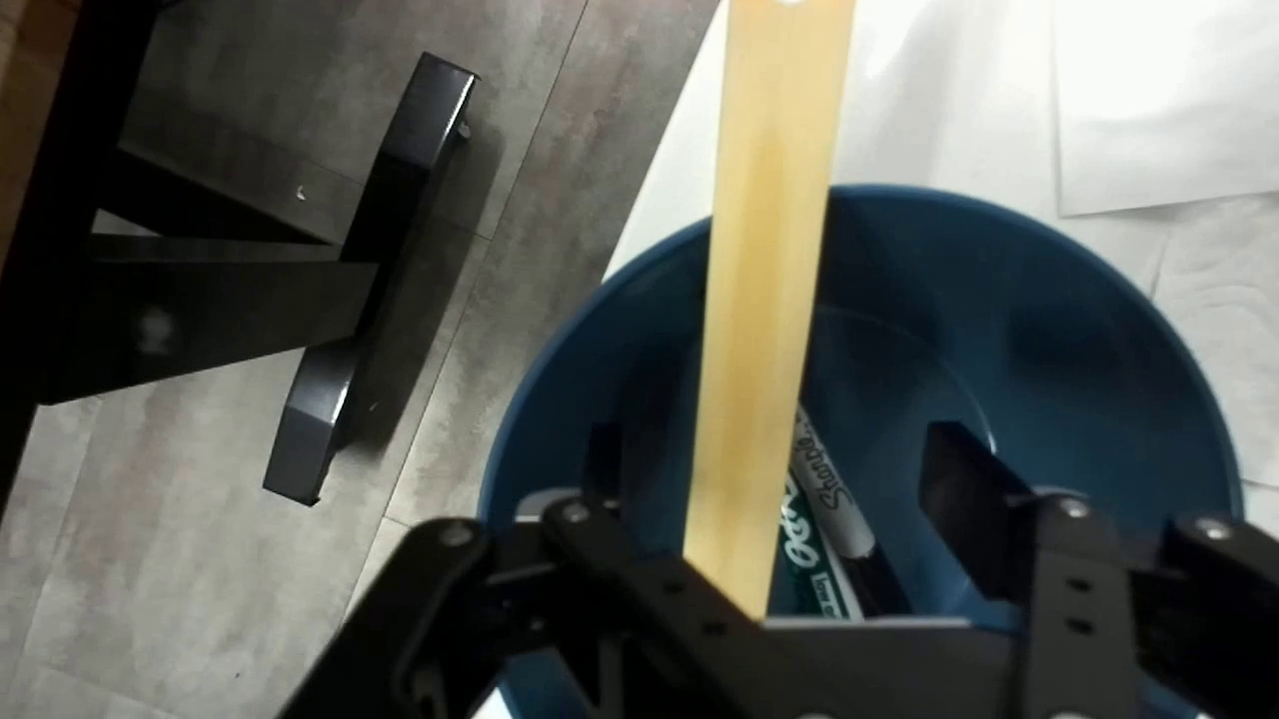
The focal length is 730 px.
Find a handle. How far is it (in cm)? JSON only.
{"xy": [764, 260], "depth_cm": 14.7}
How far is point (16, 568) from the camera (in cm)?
114.5
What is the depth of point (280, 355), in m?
1.077
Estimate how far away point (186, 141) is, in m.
1.038
